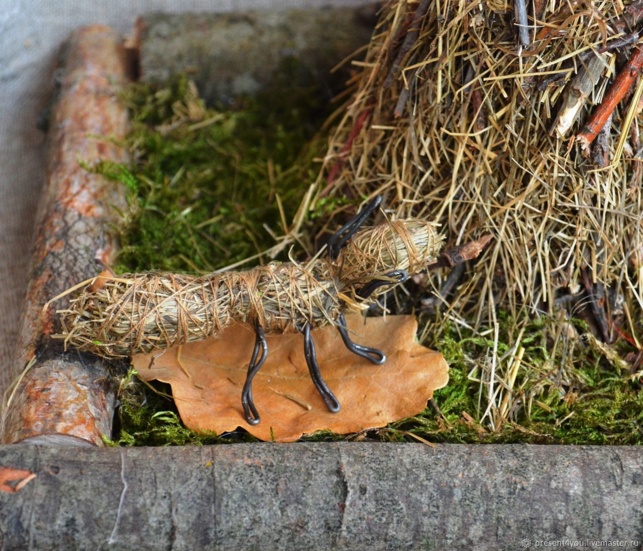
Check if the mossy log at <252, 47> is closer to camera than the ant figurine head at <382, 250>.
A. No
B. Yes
A. No
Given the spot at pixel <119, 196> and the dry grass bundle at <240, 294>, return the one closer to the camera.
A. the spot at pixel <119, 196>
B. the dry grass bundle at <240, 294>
B. the dry grass bundle at <240, 294>
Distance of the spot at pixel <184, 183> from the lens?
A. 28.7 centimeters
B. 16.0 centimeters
A. 28.7 centimeters
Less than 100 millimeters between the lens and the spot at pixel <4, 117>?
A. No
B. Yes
A. No
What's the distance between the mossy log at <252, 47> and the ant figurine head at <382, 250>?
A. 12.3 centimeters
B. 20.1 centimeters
A. 12.3 centimeters
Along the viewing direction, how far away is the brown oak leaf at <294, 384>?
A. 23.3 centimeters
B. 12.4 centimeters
A. 23.3 centimeters
